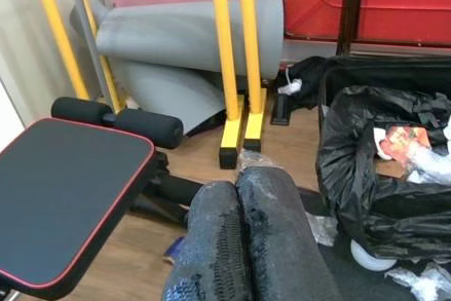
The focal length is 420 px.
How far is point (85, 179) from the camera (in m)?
0.64
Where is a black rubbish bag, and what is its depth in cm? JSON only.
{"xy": [400, 219], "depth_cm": 91.2}
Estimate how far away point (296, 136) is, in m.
1.31
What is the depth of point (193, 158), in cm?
128.2
